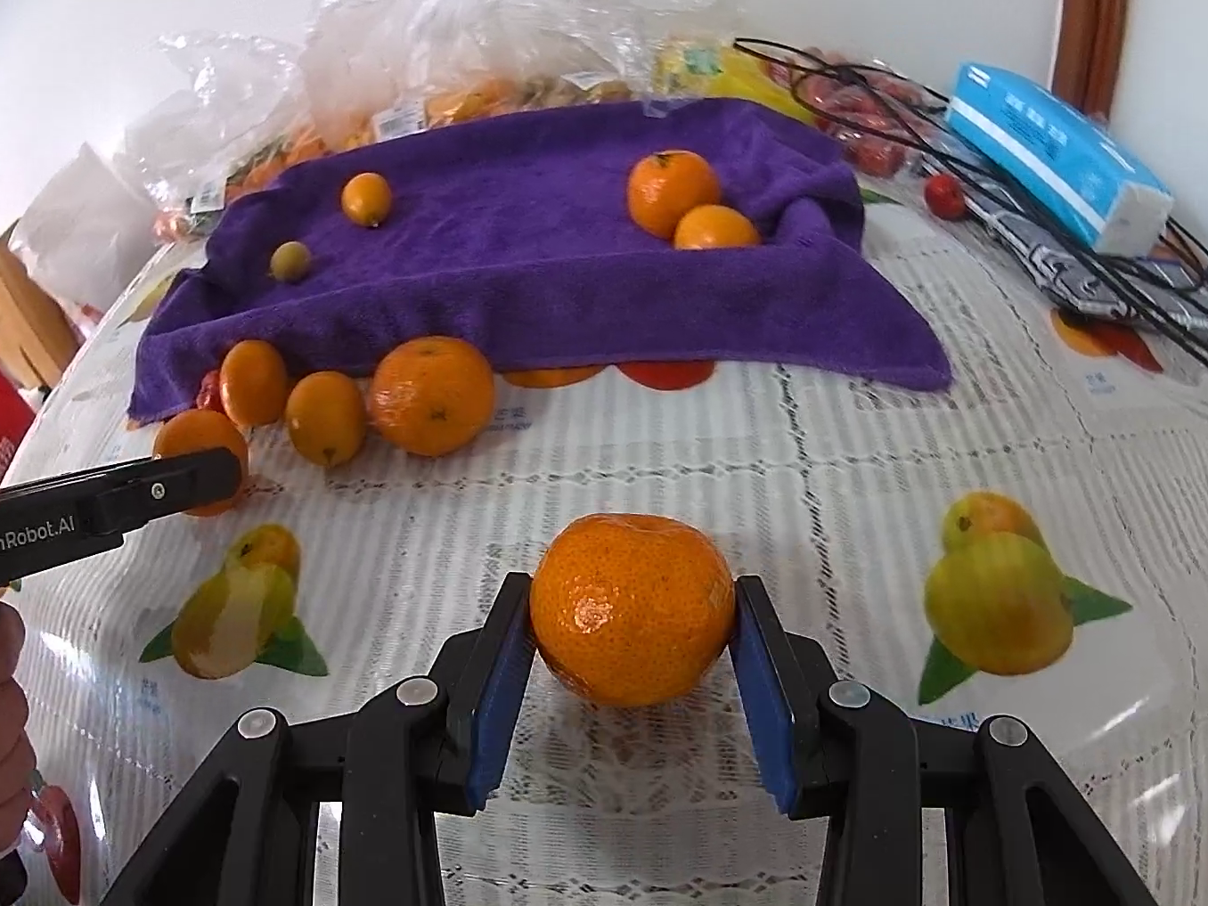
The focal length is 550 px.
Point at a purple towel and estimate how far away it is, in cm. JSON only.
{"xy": [511, 247], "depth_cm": 25.5}
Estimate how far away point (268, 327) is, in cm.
19.2
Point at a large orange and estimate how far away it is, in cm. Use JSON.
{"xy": [630, 600], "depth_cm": 9.8}
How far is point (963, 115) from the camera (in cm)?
28.0
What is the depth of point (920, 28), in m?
0.361
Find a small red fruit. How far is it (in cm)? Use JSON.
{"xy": [942, 191], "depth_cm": 25.7}
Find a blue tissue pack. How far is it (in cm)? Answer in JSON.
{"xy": [1016, 130], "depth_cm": 24.1}
